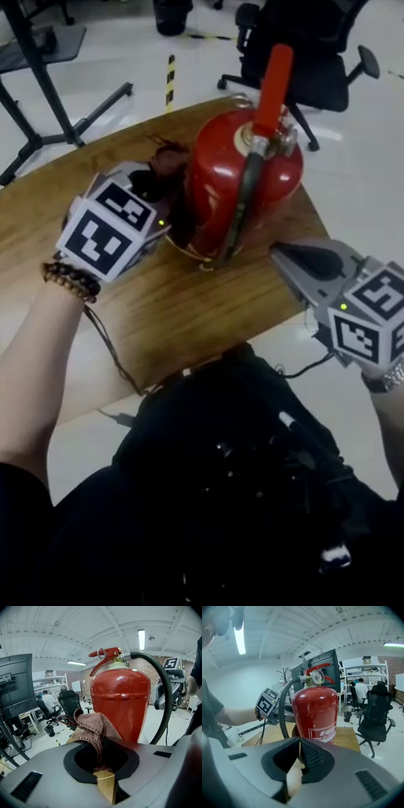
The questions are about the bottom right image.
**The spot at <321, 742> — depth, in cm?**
About 8.3 cm.

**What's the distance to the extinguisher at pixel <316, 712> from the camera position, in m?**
About 0.115 m.

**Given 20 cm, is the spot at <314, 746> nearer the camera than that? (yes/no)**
Yes.

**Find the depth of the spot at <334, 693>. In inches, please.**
About 4.8 in.

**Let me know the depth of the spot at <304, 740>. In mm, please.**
About 92 mm.

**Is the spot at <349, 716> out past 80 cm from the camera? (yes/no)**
Yes.

